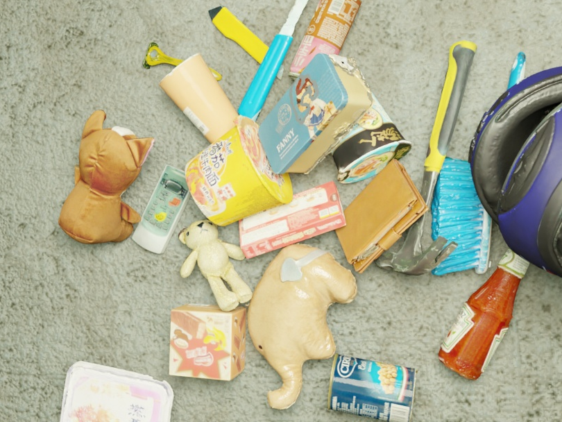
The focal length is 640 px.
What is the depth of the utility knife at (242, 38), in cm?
98.7
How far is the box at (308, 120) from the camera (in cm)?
85.4
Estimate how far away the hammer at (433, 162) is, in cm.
84.3
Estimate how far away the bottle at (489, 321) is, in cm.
84.0
